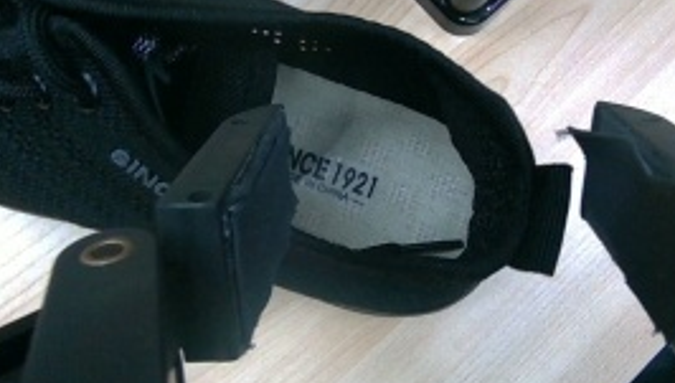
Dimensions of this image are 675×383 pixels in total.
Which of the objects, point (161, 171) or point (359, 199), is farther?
point (359, 199)

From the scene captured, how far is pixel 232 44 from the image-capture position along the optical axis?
0.181 meters

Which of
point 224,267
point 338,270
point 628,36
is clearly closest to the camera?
point 224,267

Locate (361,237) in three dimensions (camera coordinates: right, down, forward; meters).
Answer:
(0.009, 0.016, 0.201)

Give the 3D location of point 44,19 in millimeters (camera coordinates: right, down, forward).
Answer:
(-89, -53, 175)

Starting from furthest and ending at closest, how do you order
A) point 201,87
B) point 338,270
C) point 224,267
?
point 201,87
point 338,270
point 224,267

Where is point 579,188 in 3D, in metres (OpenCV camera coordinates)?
(0.102, -0.001, 0.221)

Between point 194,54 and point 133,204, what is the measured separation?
0.052 meters

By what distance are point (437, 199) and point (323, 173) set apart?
4.2 centimetres

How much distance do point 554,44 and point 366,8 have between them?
82 millimetres

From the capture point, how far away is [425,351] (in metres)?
0.221

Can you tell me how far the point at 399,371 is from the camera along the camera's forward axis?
0.221 metres

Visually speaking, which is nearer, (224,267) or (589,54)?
(224,267)

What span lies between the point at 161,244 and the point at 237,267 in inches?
0.42

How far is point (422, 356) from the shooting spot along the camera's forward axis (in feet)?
0.726

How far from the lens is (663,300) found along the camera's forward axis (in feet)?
0.261

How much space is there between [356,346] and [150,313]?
0.167 metres

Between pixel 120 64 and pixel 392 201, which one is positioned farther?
pixel 392 201

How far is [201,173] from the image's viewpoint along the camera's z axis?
0.085 metres

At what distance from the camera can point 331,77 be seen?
0.198 metres

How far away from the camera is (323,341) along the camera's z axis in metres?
0.223

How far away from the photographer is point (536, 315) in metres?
0.221
